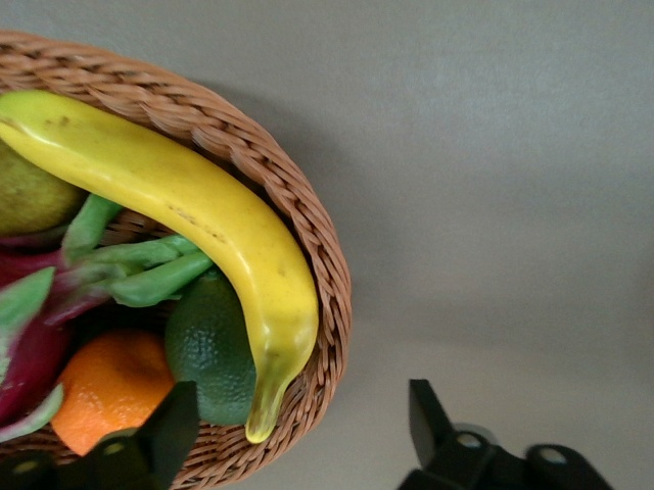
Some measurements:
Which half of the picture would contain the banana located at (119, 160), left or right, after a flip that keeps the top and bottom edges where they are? Right.
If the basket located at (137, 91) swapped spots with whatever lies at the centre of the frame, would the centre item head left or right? Left.
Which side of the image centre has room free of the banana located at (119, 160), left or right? Right.
